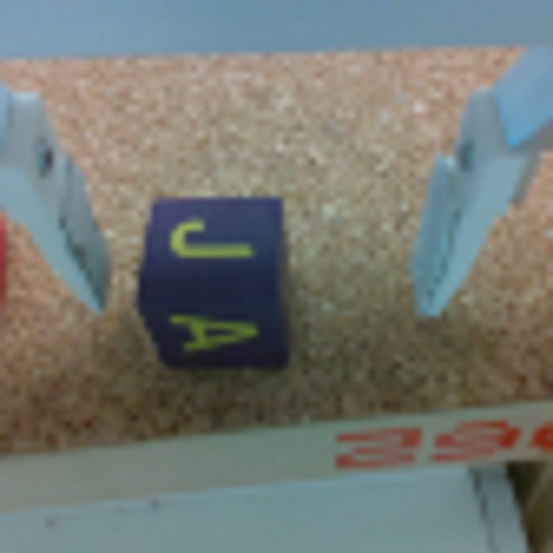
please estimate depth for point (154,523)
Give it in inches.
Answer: 11.3 inches
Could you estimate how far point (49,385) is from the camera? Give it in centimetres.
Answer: 19.3 centimetres
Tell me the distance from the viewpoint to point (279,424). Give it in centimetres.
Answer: 18.1 centimetres
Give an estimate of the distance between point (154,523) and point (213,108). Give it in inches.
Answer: 6.7 inches
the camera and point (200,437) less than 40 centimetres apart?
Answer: Yes
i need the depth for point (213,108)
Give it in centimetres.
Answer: 25.7 centimetres
